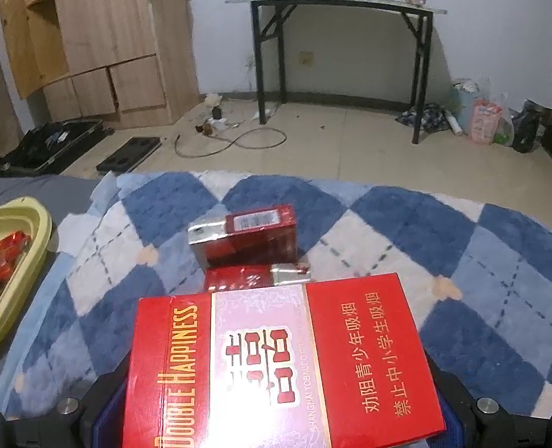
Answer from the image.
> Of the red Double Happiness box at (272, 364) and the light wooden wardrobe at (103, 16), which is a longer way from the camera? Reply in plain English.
Comparing the light wooden wardrobe at (103, 16) and the red Double Happiness box at (272, 364), the more distant object is the light wooden wardrobe.
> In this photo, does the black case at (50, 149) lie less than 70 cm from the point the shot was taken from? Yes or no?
no
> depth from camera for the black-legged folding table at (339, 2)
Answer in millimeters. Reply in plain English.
The black-legged folding table at (339, 2) appears at a camera distance of 1103 mm.
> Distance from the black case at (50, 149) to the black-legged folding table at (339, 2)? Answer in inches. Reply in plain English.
The segment joining the black-legged folding table at (339, 2) and the black case at (50, 149) has a length of 65.7 in.
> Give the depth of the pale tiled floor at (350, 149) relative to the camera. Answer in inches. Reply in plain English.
The pale tiled floor at (350, 149) appears at a camera distance of 55.5 in.
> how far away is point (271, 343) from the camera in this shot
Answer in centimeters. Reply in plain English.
Along the camera's viewing axis, point (271, 343) is 8.3 cm out.
